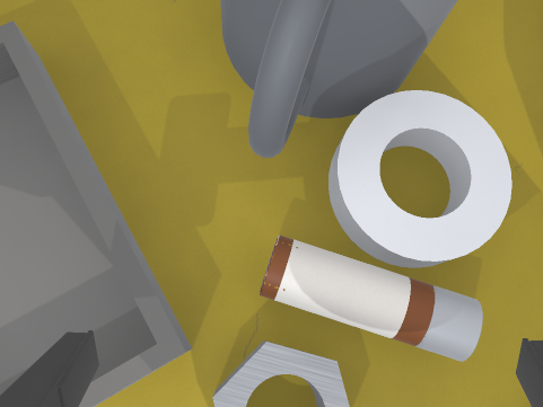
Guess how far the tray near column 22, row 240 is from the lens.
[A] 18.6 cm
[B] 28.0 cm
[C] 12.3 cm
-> A
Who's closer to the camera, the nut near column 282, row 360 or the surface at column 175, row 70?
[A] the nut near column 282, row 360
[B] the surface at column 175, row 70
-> A
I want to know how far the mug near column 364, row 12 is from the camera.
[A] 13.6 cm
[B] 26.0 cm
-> A
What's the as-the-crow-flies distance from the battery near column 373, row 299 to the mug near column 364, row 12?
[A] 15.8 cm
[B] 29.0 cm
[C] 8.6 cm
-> C
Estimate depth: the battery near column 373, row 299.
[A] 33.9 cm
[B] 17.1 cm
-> B
